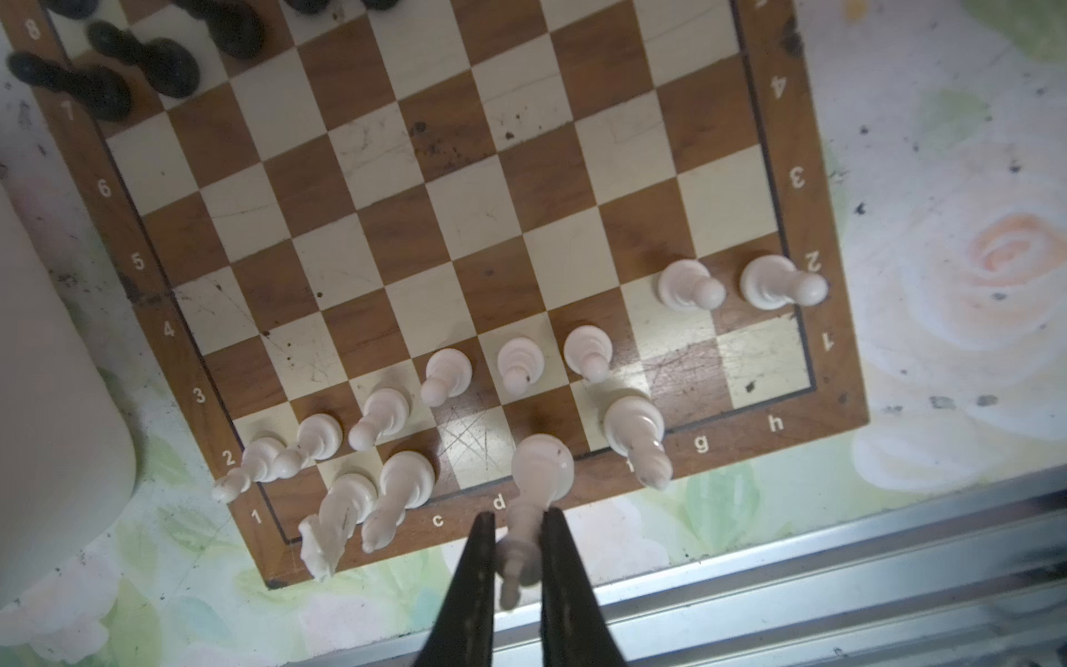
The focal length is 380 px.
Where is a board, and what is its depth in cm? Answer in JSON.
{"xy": [462, 220], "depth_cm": 12.5}
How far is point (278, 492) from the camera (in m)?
0.149
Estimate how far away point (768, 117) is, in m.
0.113
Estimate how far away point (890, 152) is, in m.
0.126
